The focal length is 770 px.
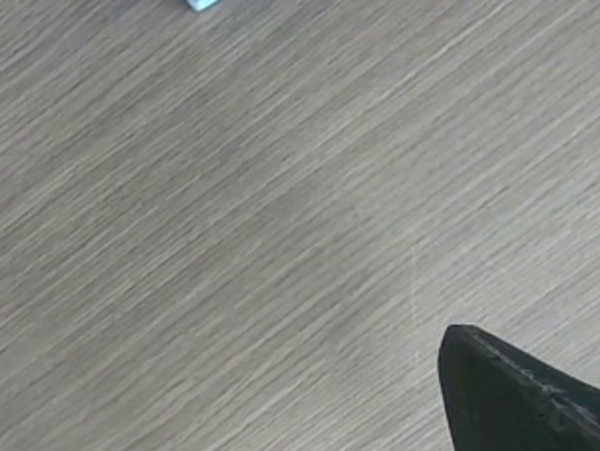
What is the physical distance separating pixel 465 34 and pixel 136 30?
0.123 m

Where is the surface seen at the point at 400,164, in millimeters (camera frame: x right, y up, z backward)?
(37, 23, -288)

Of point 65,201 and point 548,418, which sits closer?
point 548,418

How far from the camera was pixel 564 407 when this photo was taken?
0.102m

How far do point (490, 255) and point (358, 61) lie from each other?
0.087 m

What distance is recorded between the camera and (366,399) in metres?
0.287

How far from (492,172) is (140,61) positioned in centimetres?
13.8

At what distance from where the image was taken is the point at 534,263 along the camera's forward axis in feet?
0.945

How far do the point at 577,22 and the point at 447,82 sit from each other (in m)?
0.052

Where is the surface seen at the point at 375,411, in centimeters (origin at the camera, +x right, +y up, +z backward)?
(2.8, -6.9, -28.7)

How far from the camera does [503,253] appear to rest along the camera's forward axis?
11.34 inches

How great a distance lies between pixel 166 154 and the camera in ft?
0.944

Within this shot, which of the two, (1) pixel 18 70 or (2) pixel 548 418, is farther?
(1) pixel 18 70

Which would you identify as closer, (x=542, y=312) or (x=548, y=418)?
(x=548, y=418)

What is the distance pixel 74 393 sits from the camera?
0.940ft

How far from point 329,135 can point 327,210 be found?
0.093ft

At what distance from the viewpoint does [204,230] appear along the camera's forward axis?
0.288 m

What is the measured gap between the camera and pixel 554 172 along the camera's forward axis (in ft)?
0.946

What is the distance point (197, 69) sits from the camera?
0.945ft

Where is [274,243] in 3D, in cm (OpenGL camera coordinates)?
(-1.0, -0.7, -28.8)

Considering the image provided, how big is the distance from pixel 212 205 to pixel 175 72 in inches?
2.05
